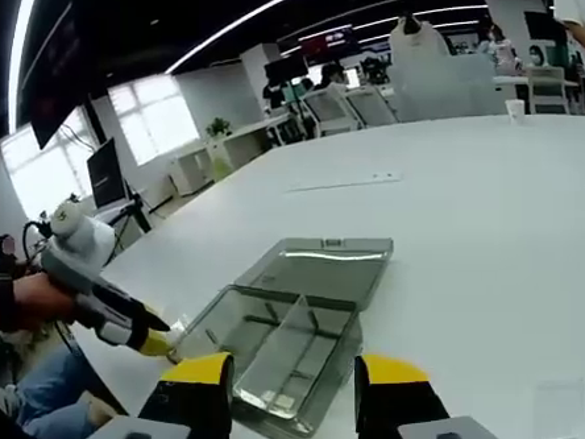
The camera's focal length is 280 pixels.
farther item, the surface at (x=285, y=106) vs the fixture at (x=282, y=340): surface at (x=285, y=106)
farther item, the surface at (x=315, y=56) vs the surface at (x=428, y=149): surface at (x=315, y=56)
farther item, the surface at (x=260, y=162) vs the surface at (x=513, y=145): surface at (x=260, y=162)
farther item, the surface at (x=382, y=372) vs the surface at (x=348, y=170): surface at (x=348, y=170)
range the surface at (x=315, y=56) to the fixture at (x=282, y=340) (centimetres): 313.7
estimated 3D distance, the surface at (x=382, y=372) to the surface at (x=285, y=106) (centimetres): 483.0
